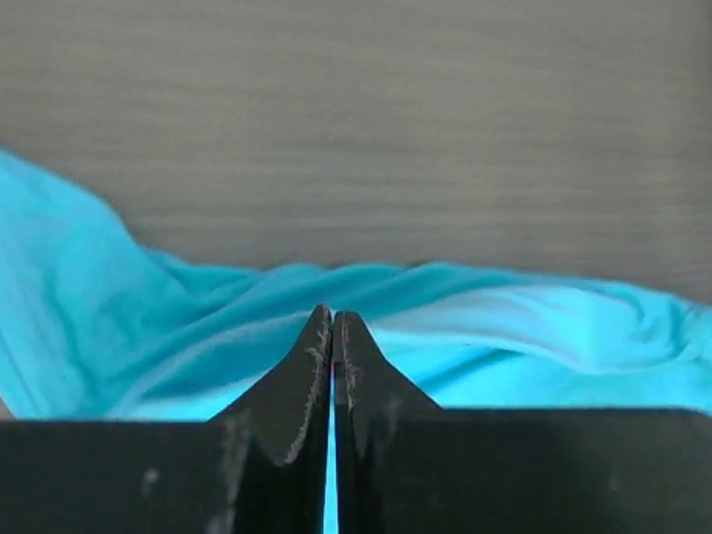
Tell me whether the spot at (192, 219) is closer to the camera than the spot at (409, 124). Answer yes or no. yes
I need the actual distance from the spot at (256, 76) to the spot at (36, 171), not the on-screen one. About 14 cm apart.
how far apart the spot at (79, 220) and the spot at (609, 359) 35 cm or so.
Camera-to-spot at (256, 76) range? 38 cm.
Estimate, in the real 3D scene, the distance from the spot at (192, 219) to the spot at (409, 124). Close to 16 cm.
